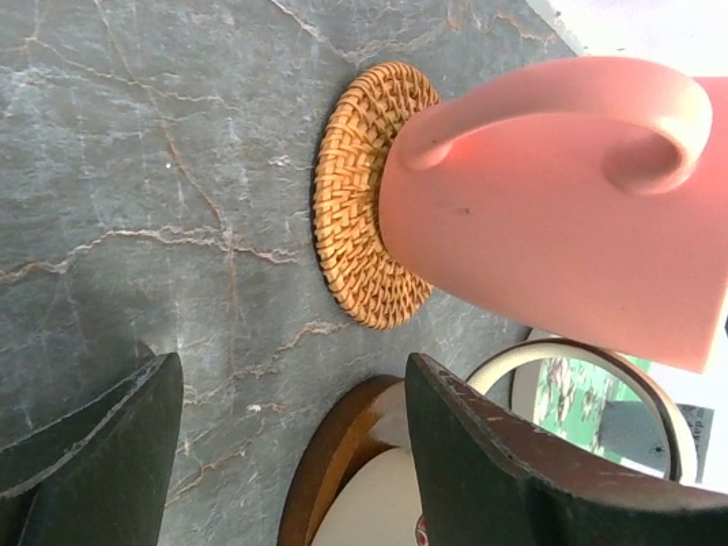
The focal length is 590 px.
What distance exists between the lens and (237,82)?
0.159m

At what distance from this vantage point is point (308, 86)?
0.185 m

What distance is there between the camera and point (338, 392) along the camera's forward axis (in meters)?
0.215

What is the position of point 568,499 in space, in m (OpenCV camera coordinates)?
(0.021, 0.024, 0.063)

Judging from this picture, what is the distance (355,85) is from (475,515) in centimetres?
15.0

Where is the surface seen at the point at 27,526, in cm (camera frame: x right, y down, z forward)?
(-3.7, 2.8, 6.0)

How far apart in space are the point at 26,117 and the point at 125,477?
0.073m

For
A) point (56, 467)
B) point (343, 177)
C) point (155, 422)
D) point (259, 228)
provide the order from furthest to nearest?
point (343, 177), point (259, 228), point (155, 422), point (56, 467)

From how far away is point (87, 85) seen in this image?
4.82 inches

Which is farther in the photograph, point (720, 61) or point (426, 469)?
point (720, 61)

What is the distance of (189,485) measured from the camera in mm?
157

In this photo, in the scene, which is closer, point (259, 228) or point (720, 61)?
point (259, 228)

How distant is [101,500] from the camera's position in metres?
0.083

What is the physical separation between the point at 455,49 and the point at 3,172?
0.207m

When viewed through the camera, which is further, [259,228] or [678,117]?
[259,228]

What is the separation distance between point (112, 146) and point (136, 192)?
0.039 feet

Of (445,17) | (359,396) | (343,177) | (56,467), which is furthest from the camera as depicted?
(445,17)

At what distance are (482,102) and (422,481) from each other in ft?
0.335

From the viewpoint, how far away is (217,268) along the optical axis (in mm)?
159

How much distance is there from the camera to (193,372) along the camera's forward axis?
0.155 meters

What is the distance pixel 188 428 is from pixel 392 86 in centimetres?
13.8

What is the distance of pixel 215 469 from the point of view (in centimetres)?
16.5

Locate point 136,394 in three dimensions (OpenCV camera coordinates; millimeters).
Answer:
(-43, 23, 107)
